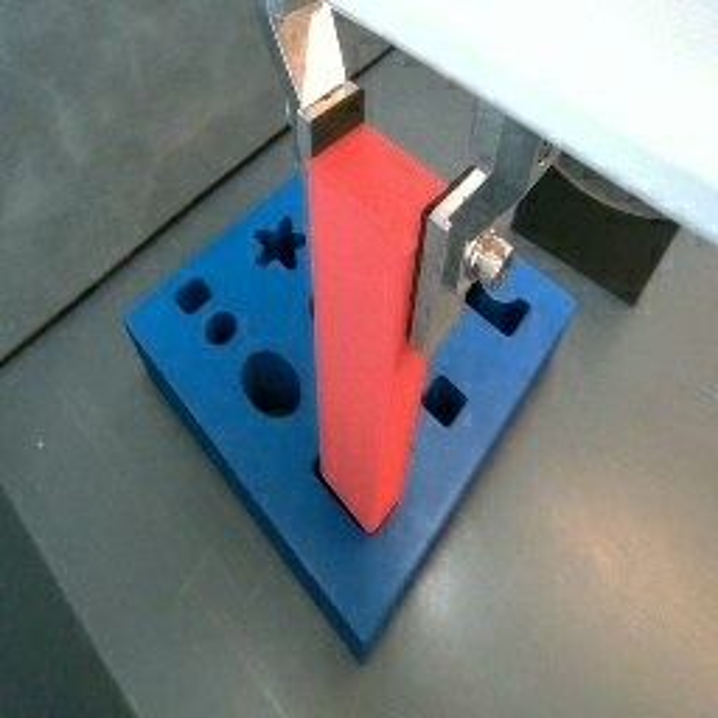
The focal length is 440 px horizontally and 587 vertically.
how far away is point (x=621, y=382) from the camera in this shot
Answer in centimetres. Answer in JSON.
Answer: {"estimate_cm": 33.8}
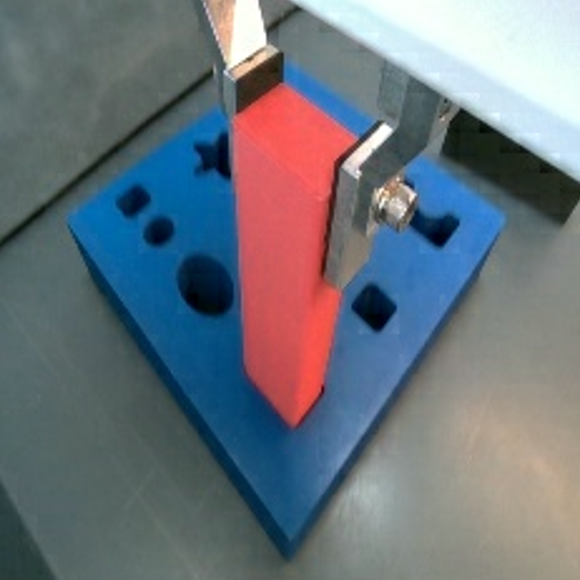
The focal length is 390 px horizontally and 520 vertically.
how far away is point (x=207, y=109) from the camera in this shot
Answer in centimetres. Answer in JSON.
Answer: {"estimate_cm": 42.3}
